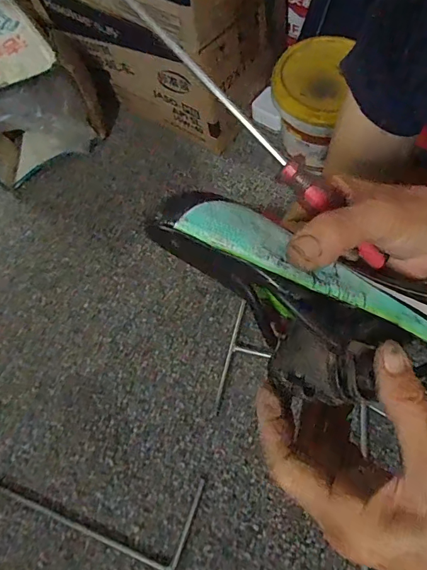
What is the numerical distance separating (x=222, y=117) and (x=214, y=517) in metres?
0.58

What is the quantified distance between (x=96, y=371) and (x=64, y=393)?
0.166 feet

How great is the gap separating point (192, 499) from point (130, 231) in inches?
16.28

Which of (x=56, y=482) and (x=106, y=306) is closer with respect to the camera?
(x=56, y=482)

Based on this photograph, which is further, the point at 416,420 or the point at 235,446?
the point at 235,446

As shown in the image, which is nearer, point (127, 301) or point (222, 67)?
point (222, 67)

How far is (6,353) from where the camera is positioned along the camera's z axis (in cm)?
70.9

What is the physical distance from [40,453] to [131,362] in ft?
0.52

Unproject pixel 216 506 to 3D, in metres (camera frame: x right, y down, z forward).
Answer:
(0.008, 0.271, 0.593)

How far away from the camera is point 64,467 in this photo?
0.64 m

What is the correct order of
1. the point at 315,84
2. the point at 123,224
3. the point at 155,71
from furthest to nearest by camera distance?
the point at 123,224
the point at 155,71
the point at 315,84

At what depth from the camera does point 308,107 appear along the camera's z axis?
0.59 m

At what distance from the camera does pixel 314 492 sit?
21.7 centimetres

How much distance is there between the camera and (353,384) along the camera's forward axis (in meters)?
0.22

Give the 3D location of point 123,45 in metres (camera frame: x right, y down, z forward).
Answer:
(-0.154, -0.411, 0.686)

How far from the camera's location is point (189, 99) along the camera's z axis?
0.68 meters

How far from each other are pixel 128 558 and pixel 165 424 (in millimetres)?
148

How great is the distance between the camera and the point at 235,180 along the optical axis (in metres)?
0.76

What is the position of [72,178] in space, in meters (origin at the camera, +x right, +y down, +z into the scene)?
(-0.261, -0.205, 0.802)

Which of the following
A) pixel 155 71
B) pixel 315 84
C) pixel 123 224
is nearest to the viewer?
pixel 315 84

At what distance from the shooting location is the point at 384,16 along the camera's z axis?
1.839ft

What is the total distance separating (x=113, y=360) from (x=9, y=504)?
206 millimetres

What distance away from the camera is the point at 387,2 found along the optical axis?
1.779ft
